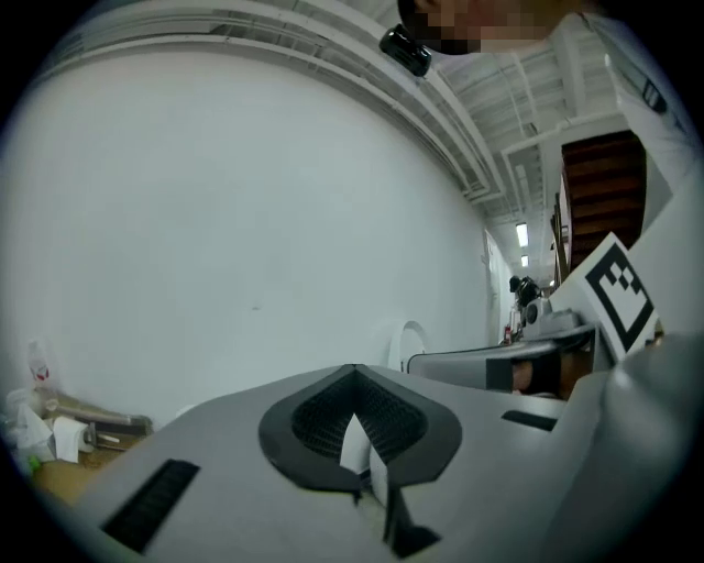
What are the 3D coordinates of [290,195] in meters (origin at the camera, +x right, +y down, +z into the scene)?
(-0.242, -0.334, 0.583)

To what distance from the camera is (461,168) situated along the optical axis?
1595mm

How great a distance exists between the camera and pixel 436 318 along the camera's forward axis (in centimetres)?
107.7

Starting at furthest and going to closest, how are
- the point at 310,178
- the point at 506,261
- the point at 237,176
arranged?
1. the point at 506,261
2. the point at 310,178
3. the point at 237,176

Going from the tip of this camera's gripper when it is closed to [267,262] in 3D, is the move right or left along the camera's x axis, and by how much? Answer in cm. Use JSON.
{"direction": "left", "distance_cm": 29.3}

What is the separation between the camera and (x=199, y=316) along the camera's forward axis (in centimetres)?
38.1

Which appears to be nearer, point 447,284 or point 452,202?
point 447,284

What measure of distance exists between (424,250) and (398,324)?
573 mm

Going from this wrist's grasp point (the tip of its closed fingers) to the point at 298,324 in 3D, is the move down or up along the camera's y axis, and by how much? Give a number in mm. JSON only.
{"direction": "down", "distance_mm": 102}

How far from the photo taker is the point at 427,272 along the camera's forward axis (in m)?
1.061

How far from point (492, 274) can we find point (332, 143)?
2936 millimetres

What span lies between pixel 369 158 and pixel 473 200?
1.986 meters

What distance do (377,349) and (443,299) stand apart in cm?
73.1

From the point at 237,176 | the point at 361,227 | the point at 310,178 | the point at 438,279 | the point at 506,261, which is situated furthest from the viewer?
the point at 506,261

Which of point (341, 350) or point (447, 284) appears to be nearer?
point (341, 350)

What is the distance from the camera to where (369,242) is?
0.782 m

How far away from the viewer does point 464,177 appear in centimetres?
156.8

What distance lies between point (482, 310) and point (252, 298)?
94.90 inches

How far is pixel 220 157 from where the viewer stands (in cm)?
43.0

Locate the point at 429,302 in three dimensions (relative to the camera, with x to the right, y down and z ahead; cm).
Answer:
(50.5, 14.8, 104.1)

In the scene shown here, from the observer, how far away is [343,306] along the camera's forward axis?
0.668m

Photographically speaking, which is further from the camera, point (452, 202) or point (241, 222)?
point (452, 202)

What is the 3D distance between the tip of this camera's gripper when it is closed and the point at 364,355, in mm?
655

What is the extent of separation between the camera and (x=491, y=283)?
218.7cm

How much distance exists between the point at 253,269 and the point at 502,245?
495.0cm

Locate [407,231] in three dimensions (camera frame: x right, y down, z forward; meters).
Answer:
(0.335, -0.305, 0.978)

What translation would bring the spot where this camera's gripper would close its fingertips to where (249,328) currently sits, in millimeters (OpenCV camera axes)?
(-334, 96, 352)
